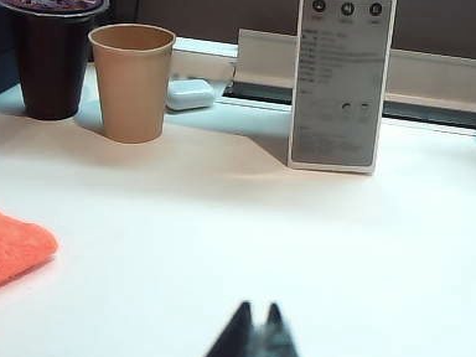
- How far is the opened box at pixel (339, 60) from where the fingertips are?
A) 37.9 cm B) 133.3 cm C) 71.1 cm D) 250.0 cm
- A) 37.9 cm
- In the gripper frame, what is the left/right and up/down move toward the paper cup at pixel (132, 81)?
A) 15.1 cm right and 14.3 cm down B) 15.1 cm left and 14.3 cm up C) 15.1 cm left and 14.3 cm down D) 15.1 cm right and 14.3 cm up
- C) 15.1 cm left and 14.3 cm down
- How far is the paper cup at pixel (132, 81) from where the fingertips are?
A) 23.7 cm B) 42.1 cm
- B) 42.1 cm
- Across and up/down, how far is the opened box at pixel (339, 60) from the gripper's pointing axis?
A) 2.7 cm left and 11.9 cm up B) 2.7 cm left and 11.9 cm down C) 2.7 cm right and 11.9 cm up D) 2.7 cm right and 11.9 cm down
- D) 2.7 cm right and 11.9 cm down
